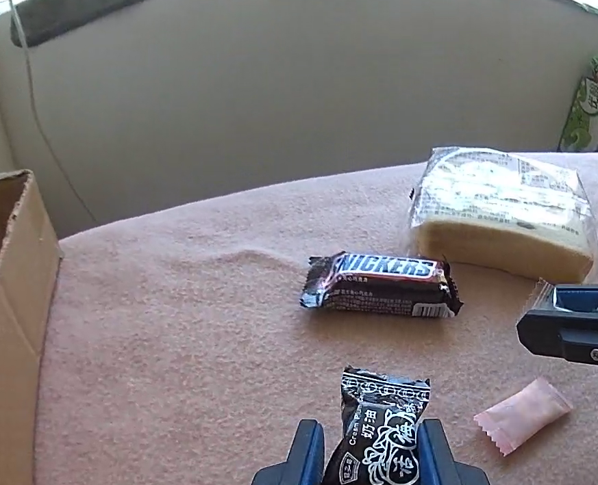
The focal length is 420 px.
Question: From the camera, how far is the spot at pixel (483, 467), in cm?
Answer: ~13 cm

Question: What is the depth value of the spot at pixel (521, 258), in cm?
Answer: ~21 cm

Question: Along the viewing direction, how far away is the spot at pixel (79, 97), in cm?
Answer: ~55 cm

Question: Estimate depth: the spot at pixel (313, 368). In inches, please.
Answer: ~7 in

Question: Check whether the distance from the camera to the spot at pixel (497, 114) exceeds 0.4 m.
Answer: Yes

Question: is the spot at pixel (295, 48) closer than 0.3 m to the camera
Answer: No

